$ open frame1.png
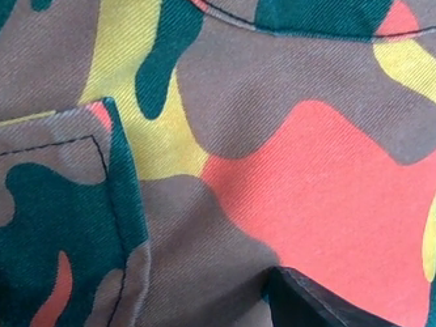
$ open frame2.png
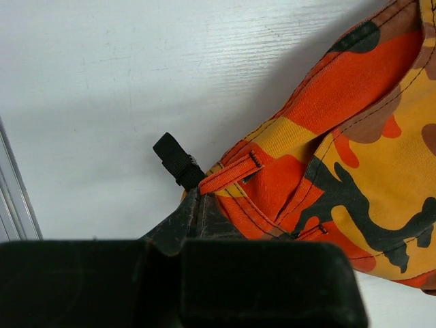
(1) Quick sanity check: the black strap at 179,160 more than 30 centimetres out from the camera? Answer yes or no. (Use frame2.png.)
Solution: no
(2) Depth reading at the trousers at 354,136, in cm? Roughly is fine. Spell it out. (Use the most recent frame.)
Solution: eighteen centimetres
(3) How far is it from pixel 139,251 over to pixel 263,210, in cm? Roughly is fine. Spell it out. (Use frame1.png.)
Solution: four centimetres
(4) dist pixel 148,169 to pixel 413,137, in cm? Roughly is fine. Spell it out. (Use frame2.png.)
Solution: twenty centimetres
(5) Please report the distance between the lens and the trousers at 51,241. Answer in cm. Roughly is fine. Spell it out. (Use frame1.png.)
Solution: thirteen centimetres
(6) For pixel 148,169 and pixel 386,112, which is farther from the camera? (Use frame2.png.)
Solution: pixel 148,169
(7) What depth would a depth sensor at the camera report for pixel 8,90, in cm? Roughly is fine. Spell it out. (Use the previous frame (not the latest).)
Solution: eleven centimetres
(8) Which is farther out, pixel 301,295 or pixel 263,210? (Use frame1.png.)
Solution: pixel 263,210
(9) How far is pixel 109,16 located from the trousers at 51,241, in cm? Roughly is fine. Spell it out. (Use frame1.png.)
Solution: six centimetres
